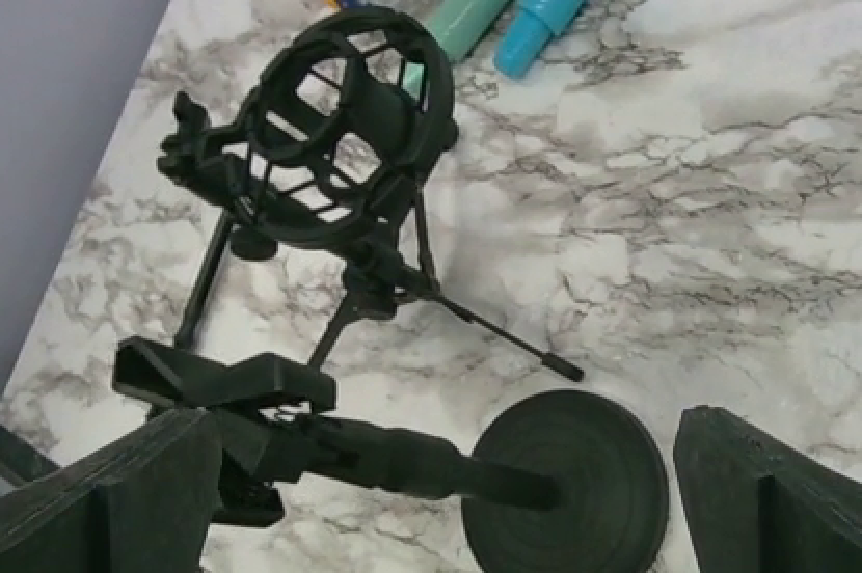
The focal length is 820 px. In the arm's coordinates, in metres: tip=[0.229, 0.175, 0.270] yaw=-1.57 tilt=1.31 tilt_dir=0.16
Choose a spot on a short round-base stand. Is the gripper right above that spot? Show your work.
Short round-base stand: at (572, 555)
Spot straight below the gripper: (782, 553)
Offset right in the picture ~ -0.093 m
Offset up in the picture ~ 0.005 m
Picture right, in the arm's axes = (cos(yaw), sin(yaw)) = (cos(-1.57), sin(-1.57)) = (0.001, -1.000)
Picture up, in the arm's axes = (-sin(yaw), cos(yaw)) = (1.000, 0.001)
Move = offset right * picture right + offset up * picture up = -0.093 * (0.001, -1.000) + 0.005 * (1.000, 0.001) = (0.005, 0.093) m
New position = tip + move = (0.229, 0.175) + (0.005, 0.093) = (0.234, 0.268) m
Length of the move = sqrt(0.005**2 + 0.093**2) = 0.093 m
Lined up (within 0.02 m)? 0.093 >= 0.02, so no
